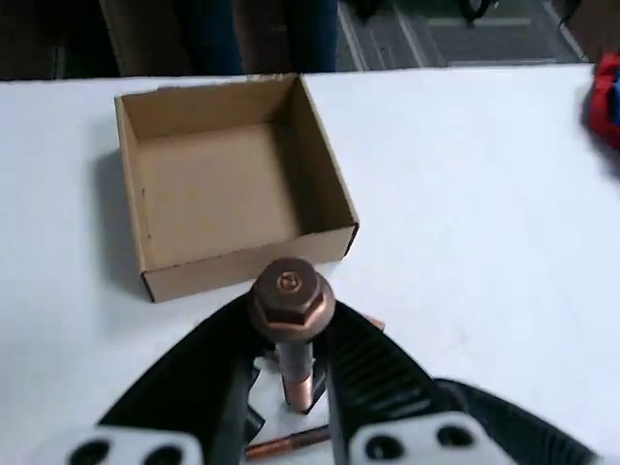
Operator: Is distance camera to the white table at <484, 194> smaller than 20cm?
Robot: nope
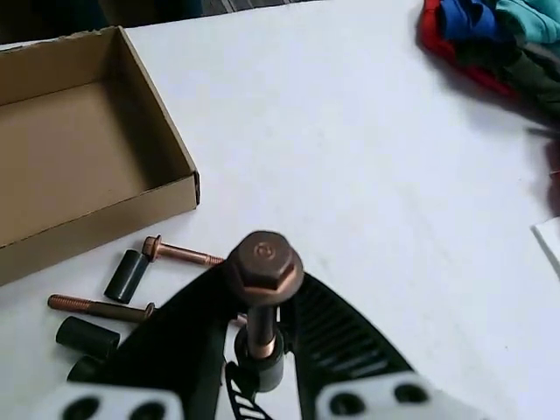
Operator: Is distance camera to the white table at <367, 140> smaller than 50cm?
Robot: yep
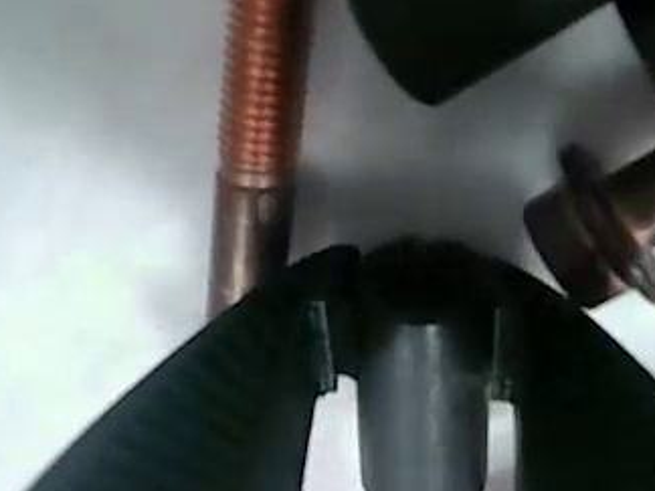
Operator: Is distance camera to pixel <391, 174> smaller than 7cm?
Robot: nope
